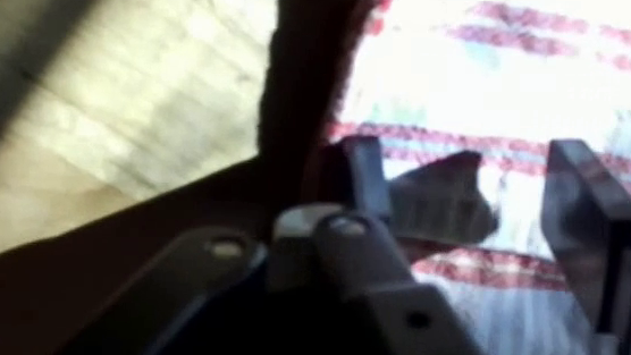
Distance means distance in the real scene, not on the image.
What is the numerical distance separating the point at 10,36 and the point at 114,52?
0.060ft

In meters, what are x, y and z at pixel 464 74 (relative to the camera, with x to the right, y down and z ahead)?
(0.030, -0.021, 0.168)

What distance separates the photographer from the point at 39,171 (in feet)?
0.522

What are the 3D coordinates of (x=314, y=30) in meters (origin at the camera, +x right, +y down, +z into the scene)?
(0.000, -0.029, 0.162)

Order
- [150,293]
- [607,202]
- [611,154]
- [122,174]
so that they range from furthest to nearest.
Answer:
1. [611,154]
2. [122,174]
3. [607,202]
4. [150,293]

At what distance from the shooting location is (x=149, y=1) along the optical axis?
0.496 feet

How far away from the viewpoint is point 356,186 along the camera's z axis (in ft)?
0.472

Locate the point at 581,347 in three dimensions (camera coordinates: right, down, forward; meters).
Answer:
(0.062, 0.040, 0.201)

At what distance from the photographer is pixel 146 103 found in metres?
0.159

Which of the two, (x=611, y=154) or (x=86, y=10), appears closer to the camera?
(x=86, y=10)

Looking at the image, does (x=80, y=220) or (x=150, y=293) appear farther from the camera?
(x=80, y=220)

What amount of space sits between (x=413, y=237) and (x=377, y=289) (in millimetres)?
74

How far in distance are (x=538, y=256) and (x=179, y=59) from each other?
0.092m

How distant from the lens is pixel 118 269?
0.170 metres

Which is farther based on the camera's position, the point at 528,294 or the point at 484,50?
the point at 528,294

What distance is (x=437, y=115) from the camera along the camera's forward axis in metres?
0.170

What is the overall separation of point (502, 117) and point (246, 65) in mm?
55

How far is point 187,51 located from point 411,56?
4.4 cm

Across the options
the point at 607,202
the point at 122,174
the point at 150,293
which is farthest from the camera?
the point at 122,174

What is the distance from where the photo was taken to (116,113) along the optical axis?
0.158 meters

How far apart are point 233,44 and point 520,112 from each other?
0.063 m

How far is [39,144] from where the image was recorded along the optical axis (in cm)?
15.7

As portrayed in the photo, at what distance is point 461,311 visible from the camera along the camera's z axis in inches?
7.44
